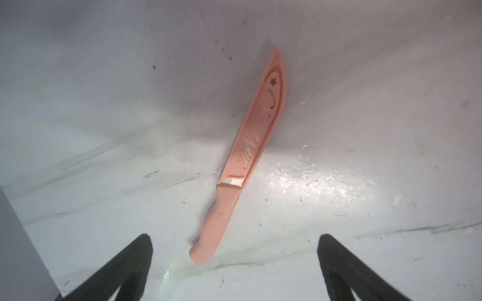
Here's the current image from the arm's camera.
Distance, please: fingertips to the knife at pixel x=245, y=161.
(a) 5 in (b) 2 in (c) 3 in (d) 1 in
b
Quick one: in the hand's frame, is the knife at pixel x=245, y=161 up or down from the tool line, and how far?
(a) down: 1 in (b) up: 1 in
b
